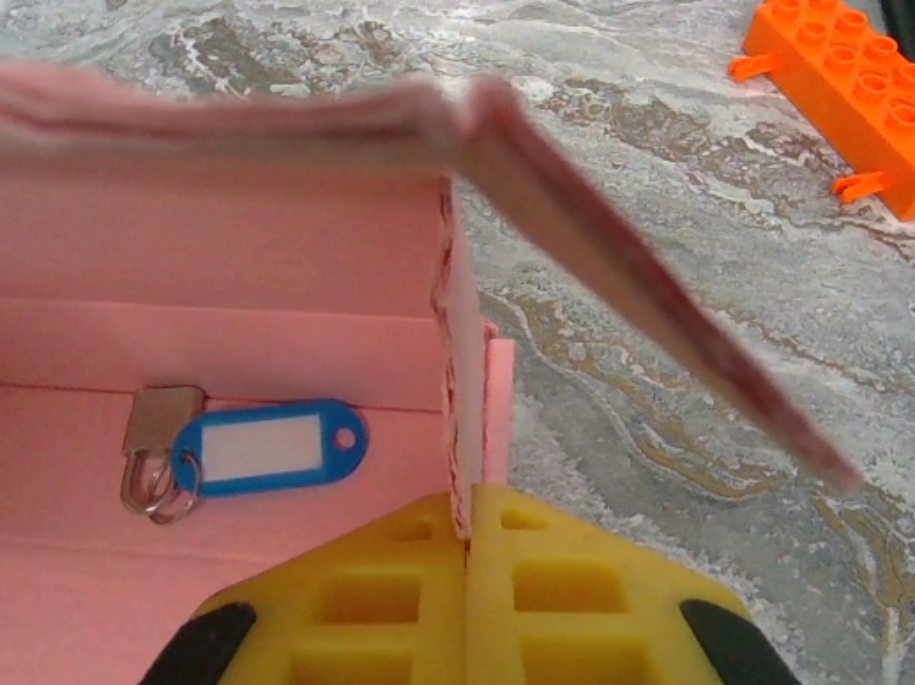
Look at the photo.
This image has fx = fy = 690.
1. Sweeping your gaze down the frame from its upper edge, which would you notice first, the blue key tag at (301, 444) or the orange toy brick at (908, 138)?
the orange toy brick
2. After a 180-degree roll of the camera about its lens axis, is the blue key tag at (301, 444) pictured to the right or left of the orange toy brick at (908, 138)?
right
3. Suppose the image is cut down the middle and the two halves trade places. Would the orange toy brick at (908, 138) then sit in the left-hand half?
yes
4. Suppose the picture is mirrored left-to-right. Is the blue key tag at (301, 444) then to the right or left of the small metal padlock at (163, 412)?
left
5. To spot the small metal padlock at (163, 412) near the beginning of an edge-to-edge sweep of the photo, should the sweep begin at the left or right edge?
left
